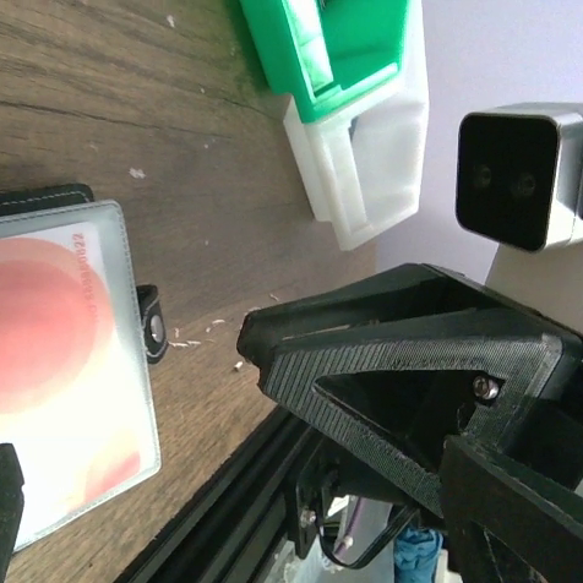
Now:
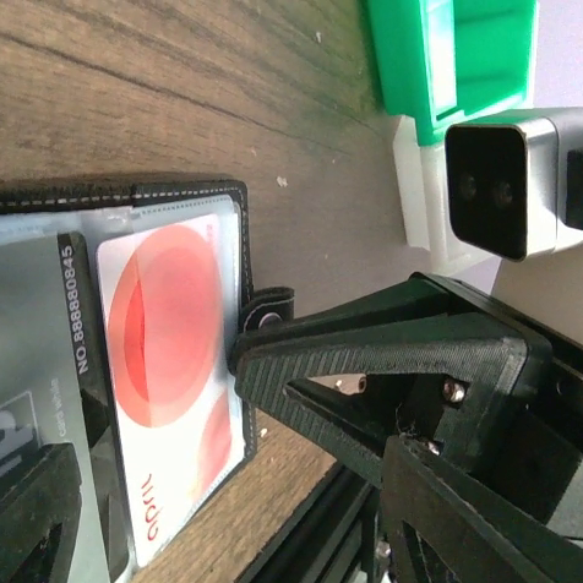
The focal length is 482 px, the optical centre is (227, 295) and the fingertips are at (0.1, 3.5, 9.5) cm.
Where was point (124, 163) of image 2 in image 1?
out of view
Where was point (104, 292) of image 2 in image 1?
out of view
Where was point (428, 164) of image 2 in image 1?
[314, 140]
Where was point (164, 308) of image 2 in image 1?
out of view
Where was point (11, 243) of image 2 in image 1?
out of view
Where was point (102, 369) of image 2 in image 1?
out of view
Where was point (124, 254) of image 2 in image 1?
out of view
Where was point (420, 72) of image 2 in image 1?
[291, 50]
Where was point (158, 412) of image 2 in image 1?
out of view
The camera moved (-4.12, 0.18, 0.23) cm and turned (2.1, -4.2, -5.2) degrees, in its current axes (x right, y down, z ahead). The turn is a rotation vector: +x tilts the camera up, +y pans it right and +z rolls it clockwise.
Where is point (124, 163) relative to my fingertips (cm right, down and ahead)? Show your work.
Same point in image 1: out of view, so can't triangulate
Depth by eye ≈ 12.4 cm
Right of the camera = (x − centre x) × depth / focal length = (124 − 227) × 12.4 / 482 = -2.6 cm
Down from the camera = (y − centre y) × depth / focal length = (163 − 295) × 12.4 / 482 = -3.4 cm
From the fingertips = (right, down, depth) − fingertips = (-2.6, -3.4, 12.4) − (0.1, 3.5, 9.5) = (-2.7, -6.9, 2.9) cm
Between the fingers? no
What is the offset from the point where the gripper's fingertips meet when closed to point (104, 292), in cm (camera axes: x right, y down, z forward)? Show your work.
Same point in image 1: out of view, so can't triangulate
Depth by eye ≈ 10.6 cm
Right of the camera = (x − centre x) × depth / focal length = (104 − 227) × 10.6 / 482 = -2.7 cm
Down from the camera = (y − centre y) × depth / focal length = (292 − 295) × 10.6 / 482 = -0.1 cm
From the fingertips = (right, down, depth) − fingertips = (-2.7, -0.1, 10.6) − (0.1, 3.5, 9.5) = (-2.8, -3.6, 1.1) cm
Between the fingers? no
